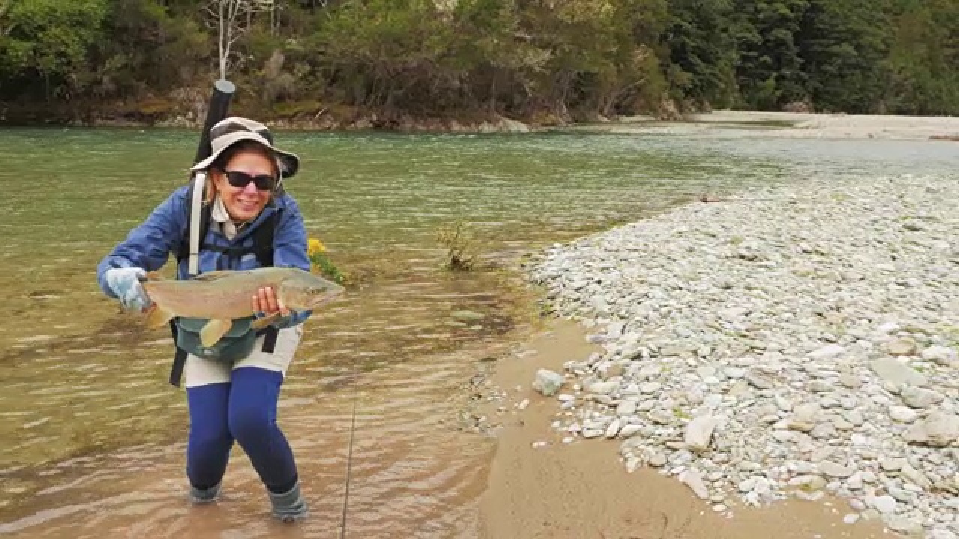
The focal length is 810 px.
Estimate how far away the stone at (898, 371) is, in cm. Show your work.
Edge pixels: (871, 361), (926, 384)
Physical size ≈ 38.1 cm
Size in the image = √((926 - 871)² + (384 - 361)²) = 60 px
Distance = focal length × physical size / size in the image = 810 × 38.1 / 60 = 514.4 cm
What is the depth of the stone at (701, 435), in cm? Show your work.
Edge pixels: (699, 416), (699, 451)
Physical size ≈ 20.3 cm
Size in the image = 451 - 416 = 35 px
Distance = focal length × physical size / size in the image = 810 × 20.3 / 35 = 469.8 cm
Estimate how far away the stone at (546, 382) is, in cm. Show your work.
Edge pixels: (532, 382), (564, 382)
Physical size ≈ 23.4 cm
Size in the image = 564 - 532 = 32 px
Distance = focal length × physical size / size in the image = 810 × 23.4 / 32 = 592.3 cm
